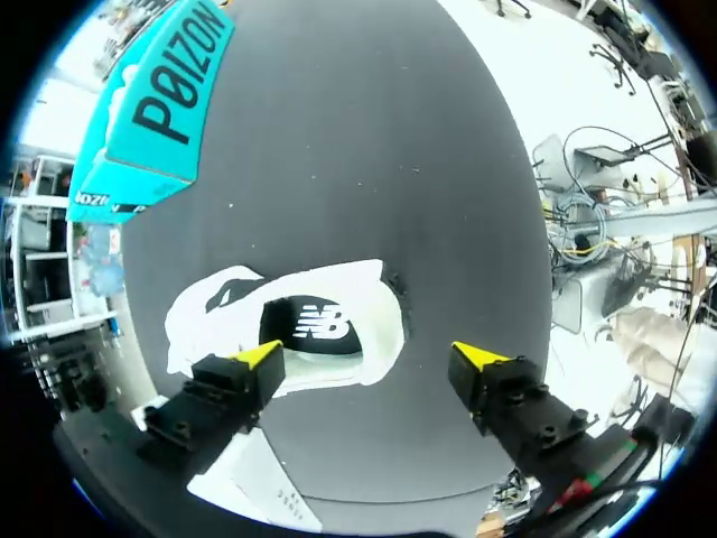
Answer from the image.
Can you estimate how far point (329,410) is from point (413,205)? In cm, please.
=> 25.0
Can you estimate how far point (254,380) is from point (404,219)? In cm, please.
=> 18.9
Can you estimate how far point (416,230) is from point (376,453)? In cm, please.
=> 28.6
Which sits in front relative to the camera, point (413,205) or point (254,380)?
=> point (254,380)
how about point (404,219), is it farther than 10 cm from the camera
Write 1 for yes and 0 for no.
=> 1
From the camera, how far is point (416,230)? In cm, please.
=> 22.1
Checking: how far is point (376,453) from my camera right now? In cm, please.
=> 23.9
